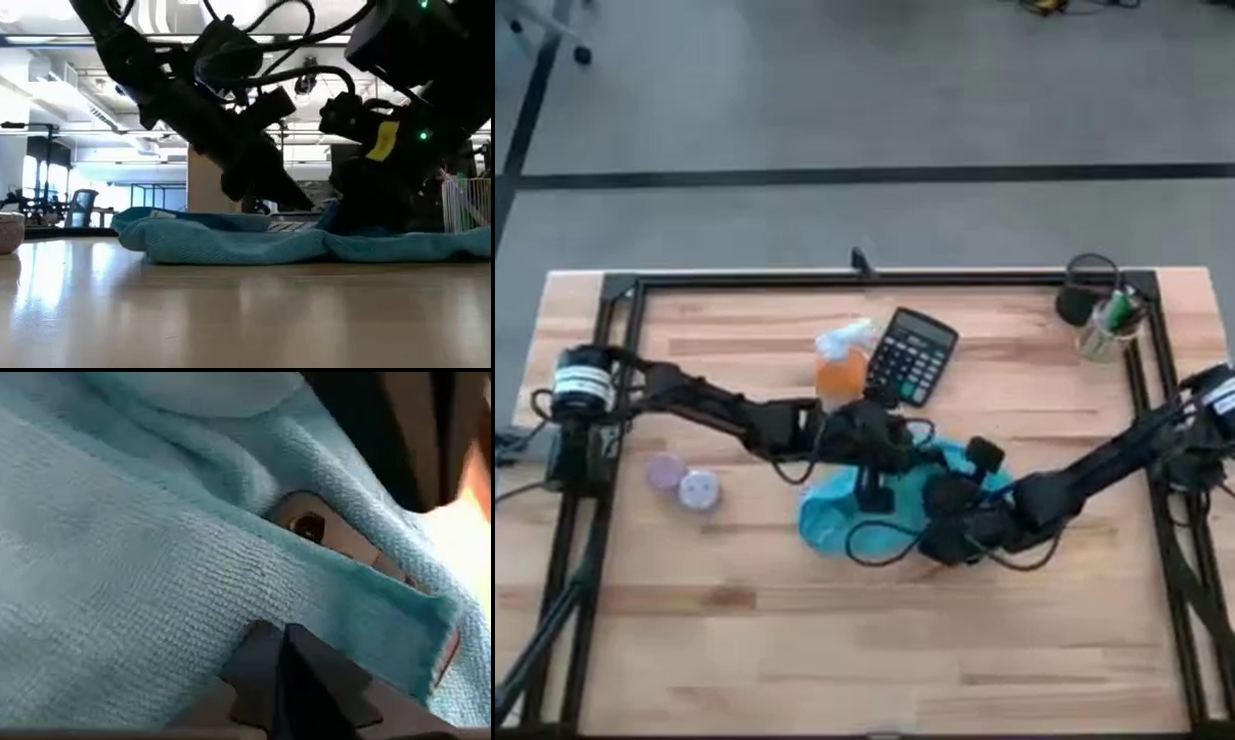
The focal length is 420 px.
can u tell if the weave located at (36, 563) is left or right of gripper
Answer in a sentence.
It's left for the weave located at (36, 563).

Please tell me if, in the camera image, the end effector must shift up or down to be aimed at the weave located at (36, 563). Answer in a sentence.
The gripper should go up.

